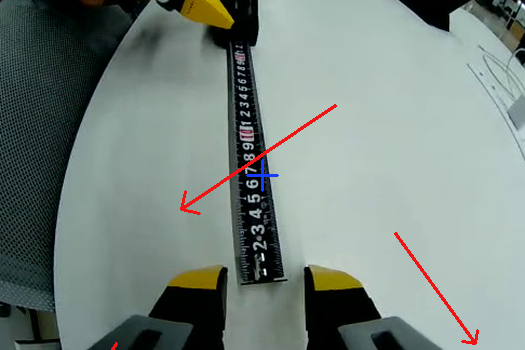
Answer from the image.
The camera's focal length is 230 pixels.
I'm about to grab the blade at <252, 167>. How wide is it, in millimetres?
26
